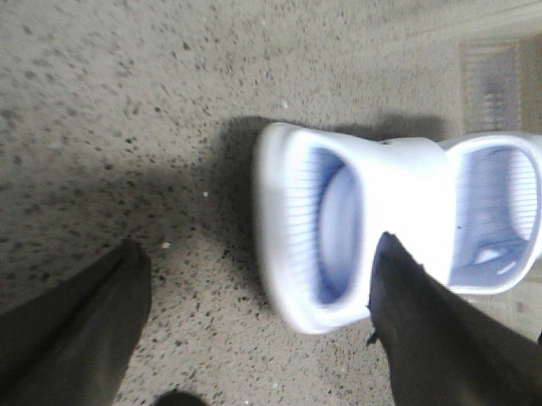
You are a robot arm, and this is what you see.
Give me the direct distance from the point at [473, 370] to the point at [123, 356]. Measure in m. approx 0.072 m
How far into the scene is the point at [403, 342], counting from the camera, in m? 0.091 m.
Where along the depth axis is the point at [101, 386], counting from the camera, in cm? Its depth is about 8.5 cm.
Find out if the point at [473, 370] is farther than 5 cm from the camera Yes
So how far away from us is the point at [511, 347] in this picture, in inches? I'd say 2.7 in.
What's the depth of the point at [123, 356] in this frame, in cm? Looks like 9.5 cm.
